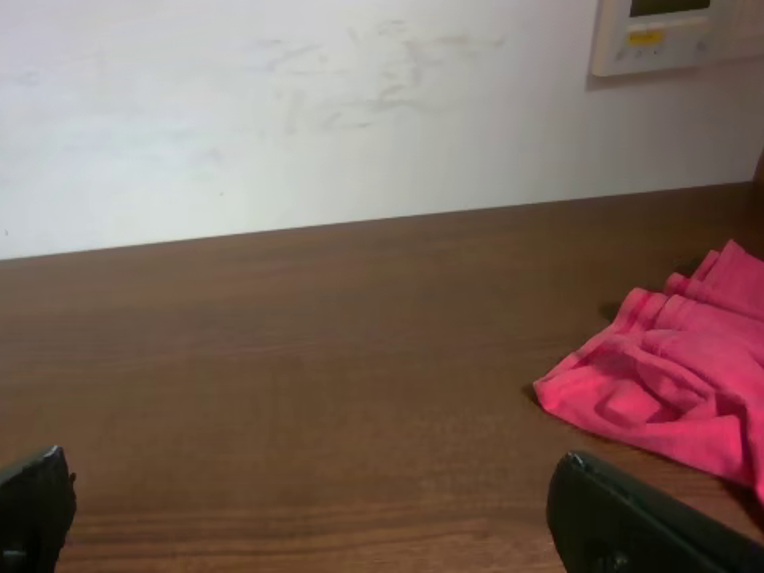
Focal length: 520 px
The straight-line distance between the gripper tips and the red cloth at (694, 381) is 0.32 m.
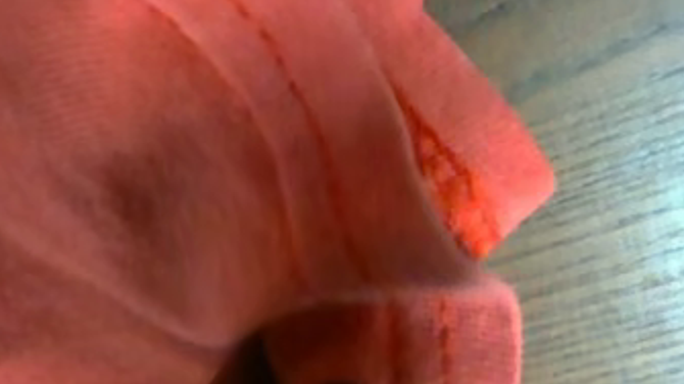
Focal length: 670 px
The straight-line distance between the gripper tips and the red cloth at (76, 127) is 0.04 m.
